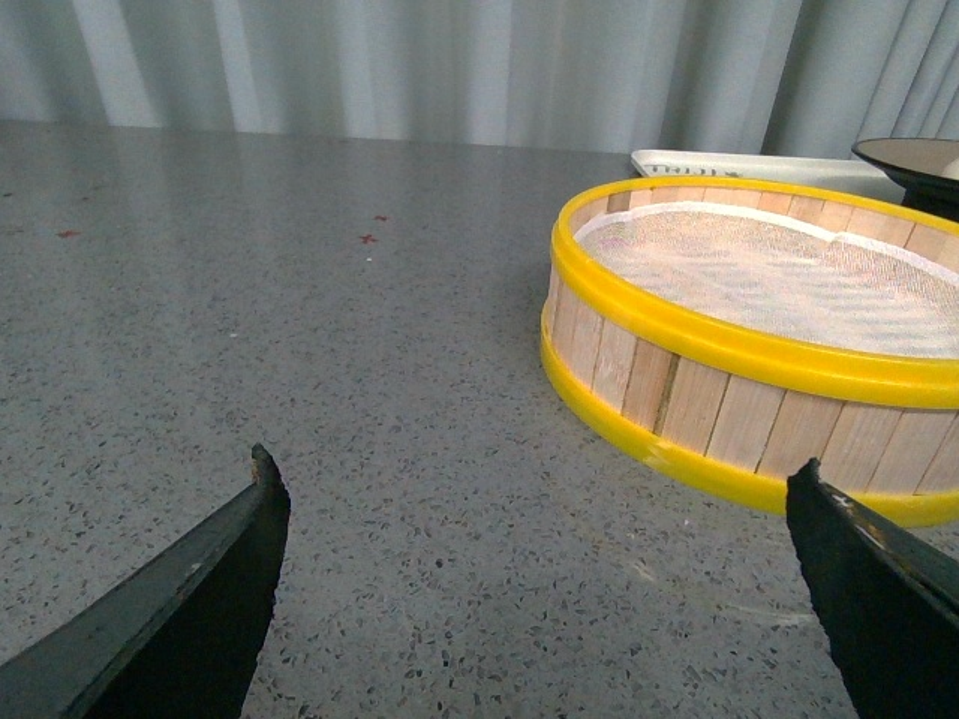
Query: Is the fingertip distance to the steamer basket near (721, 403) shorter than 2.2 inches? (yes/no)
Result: No.
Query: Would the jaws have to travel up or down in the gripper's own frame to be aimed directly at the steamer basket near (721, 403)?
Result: Down.
